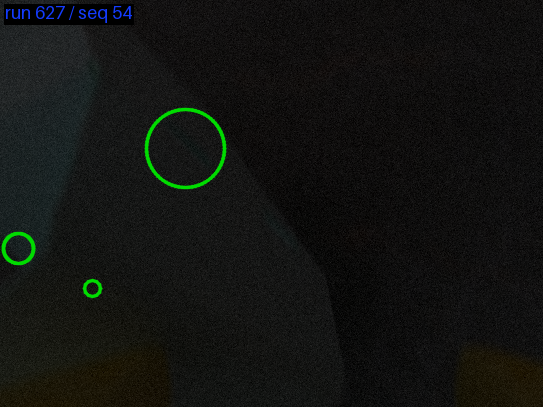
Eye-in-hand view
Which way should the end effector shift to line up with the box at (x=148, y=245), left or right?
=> left
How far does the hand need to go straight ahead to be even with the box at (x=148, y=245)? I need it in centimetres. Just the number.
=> 0.7
